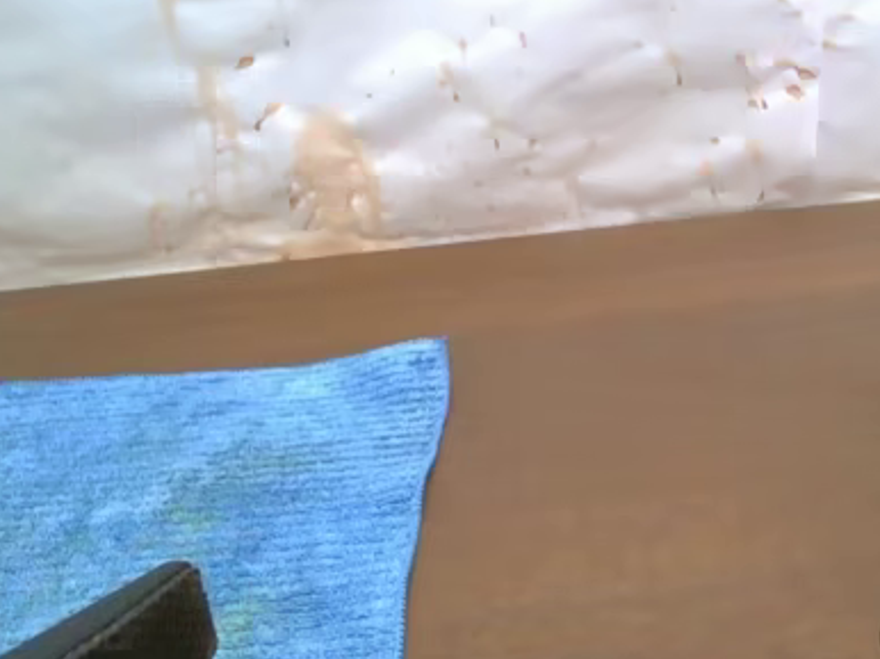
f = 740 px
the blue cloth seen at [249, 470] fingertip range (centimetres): 32
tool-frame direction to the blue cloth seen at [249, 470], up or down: down
